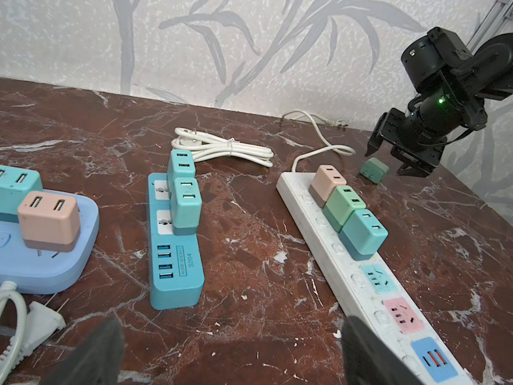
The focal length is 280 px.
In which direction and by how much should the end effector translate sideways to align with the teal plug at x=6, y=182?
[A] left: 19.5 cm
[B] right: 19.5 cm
A
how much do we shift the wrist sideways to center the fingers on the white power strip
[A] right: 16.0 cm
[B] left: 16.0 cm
A
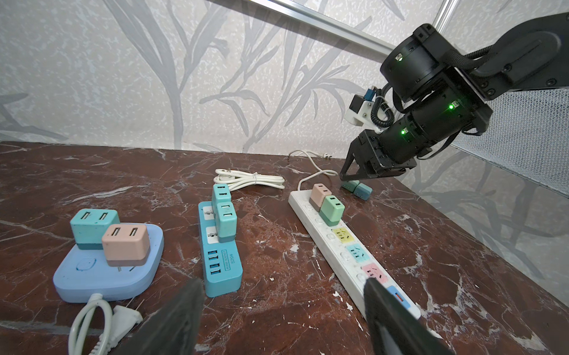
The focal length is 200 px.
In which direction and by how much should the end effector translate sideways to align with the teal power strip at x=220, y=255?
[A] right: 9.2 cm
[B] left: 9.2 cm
B
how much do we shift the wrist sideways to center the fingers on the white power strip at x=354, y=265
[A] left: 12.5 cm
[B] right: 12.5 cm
B
